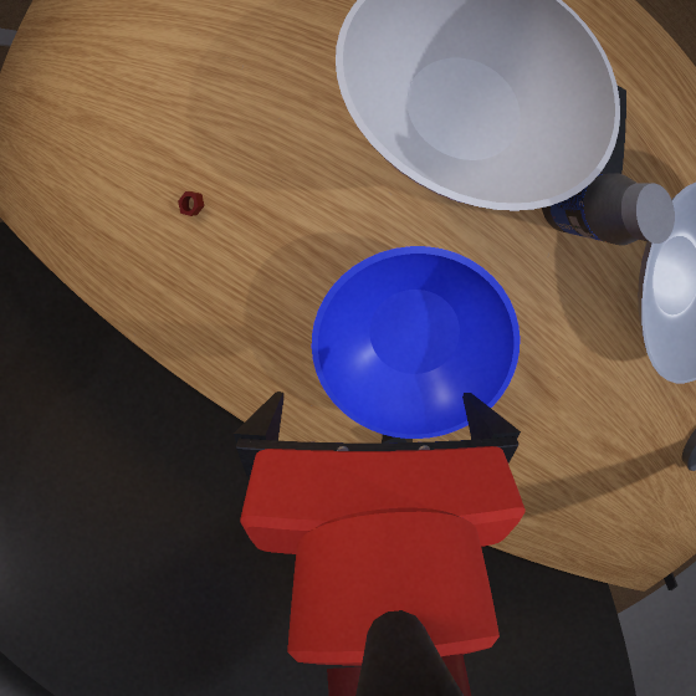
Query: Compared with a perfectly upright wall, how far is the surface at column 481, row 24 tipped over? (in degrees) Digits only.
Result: 30
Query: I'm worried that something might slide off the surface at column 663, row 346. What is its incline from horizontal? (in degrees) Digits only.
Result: 44
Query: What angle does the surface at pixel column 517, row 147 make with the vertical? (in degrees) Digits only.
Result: 43
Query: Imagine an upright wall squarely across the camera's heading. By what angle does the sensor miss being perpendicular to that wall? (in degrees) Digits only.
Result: 26
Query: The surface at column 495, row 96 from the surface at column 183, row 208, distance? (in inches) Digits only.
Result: 10
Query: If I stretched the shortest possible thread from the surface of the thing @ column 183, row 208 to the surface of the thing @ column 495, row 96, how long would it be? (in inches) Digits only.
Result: 6
